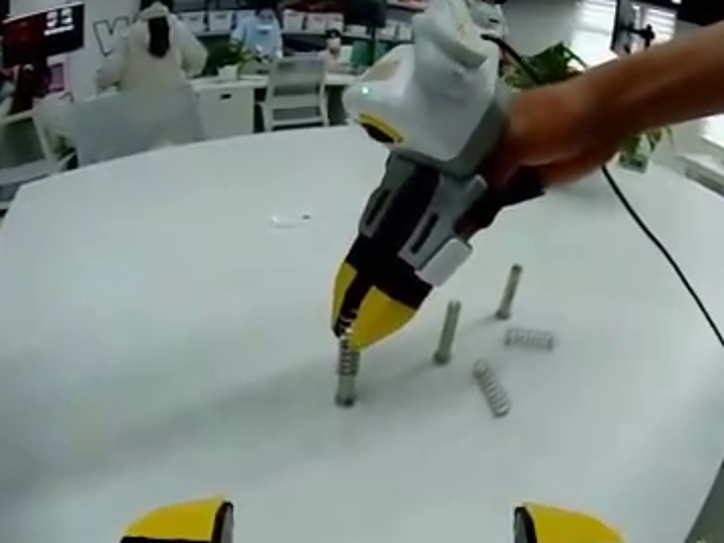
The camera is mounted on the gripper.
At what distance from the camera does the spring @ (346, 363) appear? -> Measured from the camera, the spring @ (346, 363) is 11.3 in away.
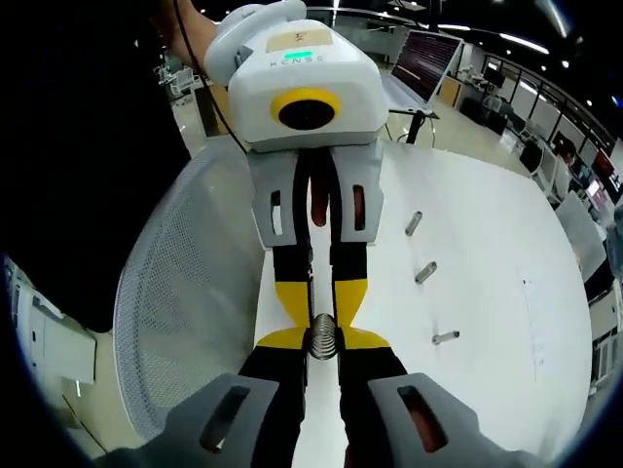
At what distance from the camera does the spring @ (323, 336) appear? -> Measured from the camera, the spring @ (323, 336) is 4.4 in away.
